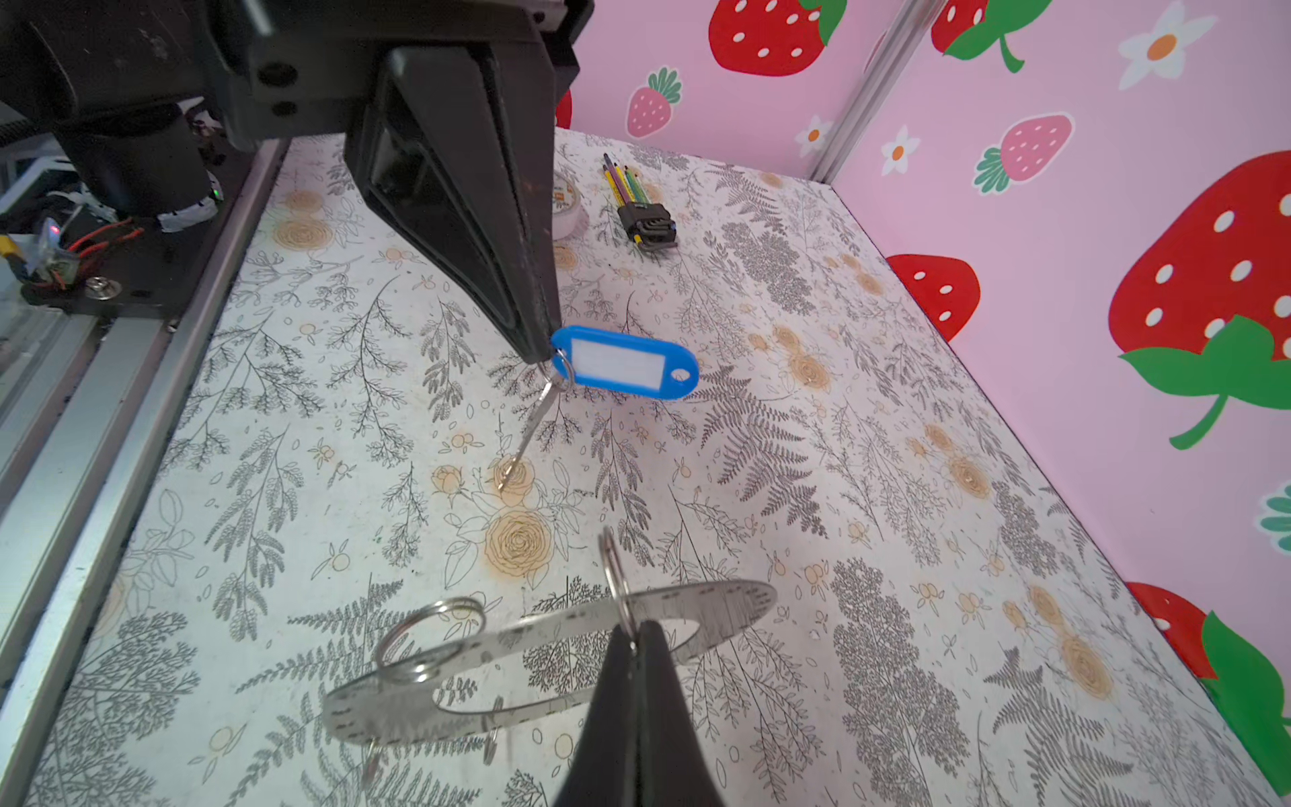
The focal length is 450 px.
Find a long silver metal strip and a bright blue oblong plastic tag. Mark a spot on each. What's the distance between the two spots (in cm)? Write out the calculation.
Long silver metal strip: at (114, 511), depth ≈ 22.1 cm
Bright blue oblong plastic tag: at (620, 362), depth ≈ 14.1 cm
Gap across the image ≈ 25.9 cm
Depth gap = 22.1 - 14.1 = 8.0 cm
Straight-line distance = √(gap across the image² + depth gap²) = √(25.9² + 8.0²) = 27.1 cm
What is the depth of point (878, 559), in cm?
34.2
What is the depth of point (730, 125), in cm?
69.3
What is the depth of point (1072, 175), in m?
0.475
